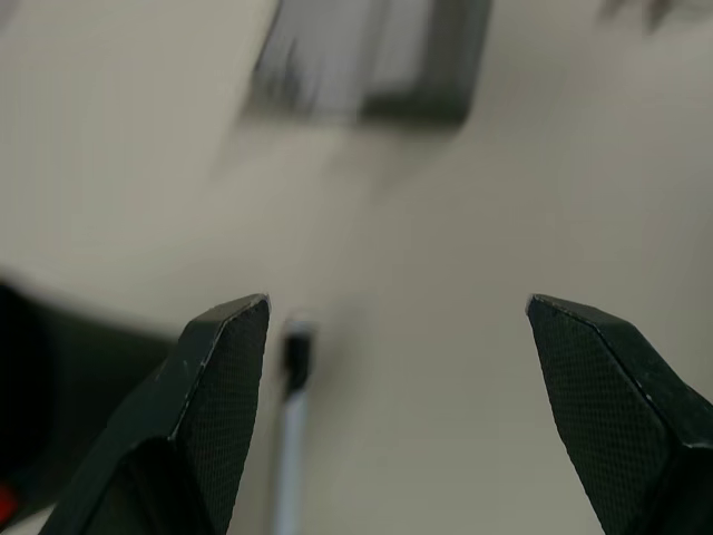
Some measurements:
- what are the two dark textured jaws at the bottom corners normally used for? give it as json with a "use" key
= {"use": "gripping and picking things up"}
- How far away from the viewer does the point located at [292, 367] sit in mm? Leave out the unit.
= 211
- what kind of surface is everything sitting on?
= a plain, pale beige-grey surface
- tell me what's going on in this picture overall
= a gripper's two dark jaws are open, with nothing held between them. past them there's a blurry thin pale stick with a black section near its end, a boxy grey item at the top, and a big dark shape with a bit of red on the left. everything beyond the jaws is out of focus.
